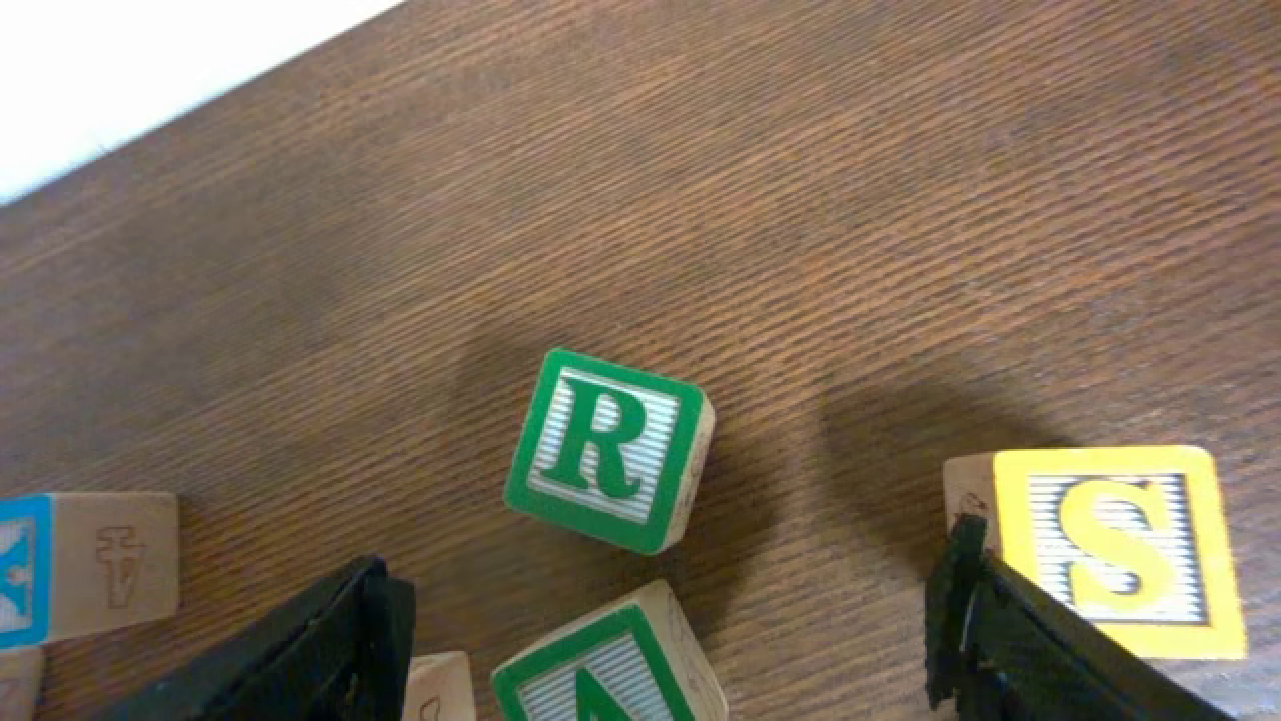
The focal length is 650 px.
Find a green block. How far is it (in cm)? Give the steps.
Pixel: (621, 421)
Opposite edges: (588, 533), (635, 369)
Apparent size = √((635 − 588)² + (533 − 369)²) = 171 px
True size ≈ 3.1 cm
Distance = focal length × true size / apparent size = 650 × 3.1 / 171 = 11.8 cm
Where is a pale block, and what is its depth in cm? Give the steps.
Pixel: (87, 541)
Opposite edges: (90, 493), (90, 631)
Apparent size = 631 − 493 = 138 px
True size ≈ 3.0 cm
Distance = focal length × true size / apparent size = 650 × 3.0 / 138 = 14.1 cm
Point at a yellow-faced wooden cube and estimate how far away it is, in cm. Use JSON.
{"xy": [1105, 513], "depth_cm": 10.0}
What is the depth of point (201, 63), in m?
0.177
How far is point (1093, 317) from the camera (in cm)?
13.3
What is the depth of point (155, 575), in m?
0.155
